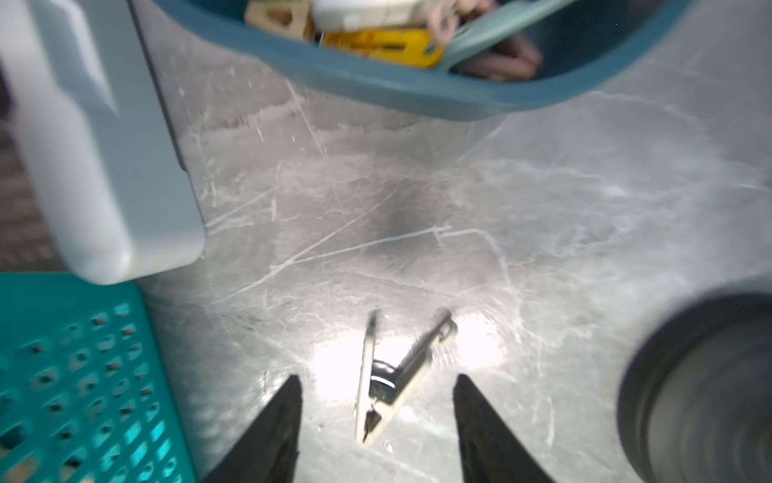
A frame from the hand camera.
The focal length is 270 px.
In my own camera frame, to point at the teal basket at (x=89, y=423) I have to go down.
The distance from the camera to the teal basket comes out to 11.0cm.
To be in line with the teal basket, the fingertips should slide 11.8cm to the left.
